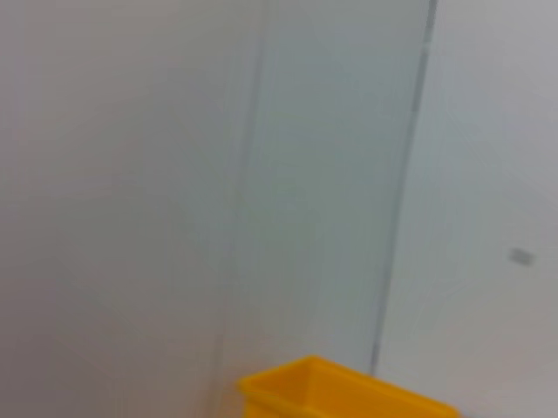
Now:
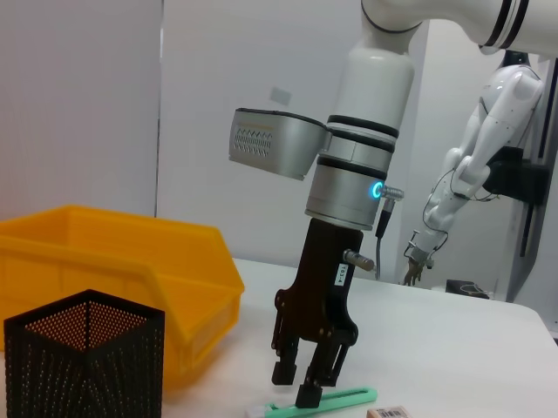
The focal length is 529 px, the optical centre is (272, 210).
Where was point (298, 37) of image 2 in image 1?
[546, 201]
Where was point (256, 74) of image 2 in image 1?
[496, 233]
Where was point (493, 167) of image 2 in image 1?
out of view
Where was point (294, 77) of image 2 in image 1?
[539, 240]
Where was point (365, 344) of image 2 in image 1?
out of view
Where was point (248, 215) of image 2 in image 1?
[477, 375]
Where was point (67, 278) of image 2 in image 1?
out of view
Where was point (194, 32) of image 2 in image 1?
[434, 189]
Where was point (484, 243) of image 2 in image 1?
out of view
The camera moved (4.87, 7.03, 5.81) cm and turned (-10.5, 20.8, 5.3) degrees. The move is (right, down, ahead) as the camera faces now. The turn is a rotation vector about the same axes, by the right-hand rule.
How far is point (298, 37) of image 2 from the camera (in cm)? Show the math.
In image 1: (546, 201)
Lens distortion: small
With the camera's turn undone = (546, 201) rotated by (10.5, -20.8, -5.3) degrees = (330, 93)
Parallax in y = 93 - 37 = 56 px
Pixels from centre = 93 - 210 = -117 px
Depth = (focal length * move down - pixels from centre * move ahead) / parallax = (529 * 7.03 - (-117) * 5.81) / 56 = (3718.87 - (-679.77)) / 56 = 4398.64 / 56 = 78.5 cm
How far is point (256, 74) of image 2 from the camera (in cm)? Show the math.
In image 1: (496, 233)
Lens distortion: small
With the camera's turn undone = (496, 233) rotated by (10.5, -20.8, -5.3) degrees = (290, 126)
Parallax in y = 126 - 74 = 52 px
Pixels from centre = 126 - 210 = -84 px
Depth = (focal length * move down - pixels from centre * move ahead) / parallax = (529 * 7.03 - (-84) * 5.81) / 52 = (3718.87 - (-488.04)) / 52 = 4206.91 / 52 = 80.9 cm
